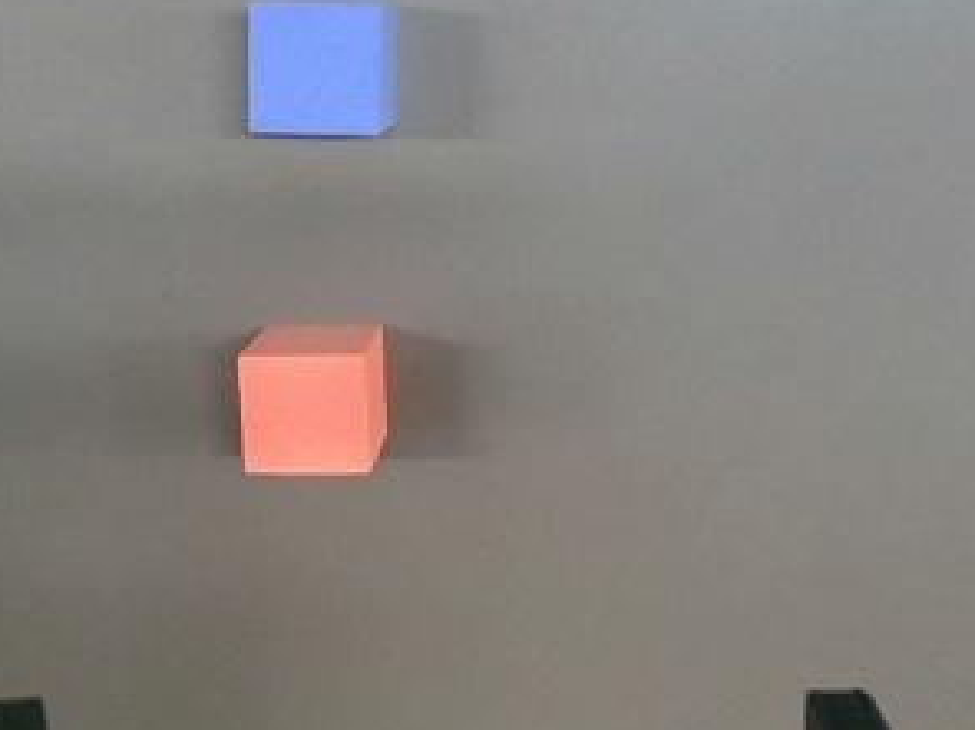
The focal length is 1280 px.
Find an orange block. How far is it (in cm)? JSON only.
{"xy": [312, 378], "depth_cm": 61.0}
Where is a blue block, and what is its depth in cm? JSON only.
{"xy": [318, 54], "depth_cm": 58.1}
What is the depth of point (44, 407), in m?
0.69
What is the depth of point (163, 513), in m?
0.70
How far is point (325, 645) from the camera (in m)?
0.71
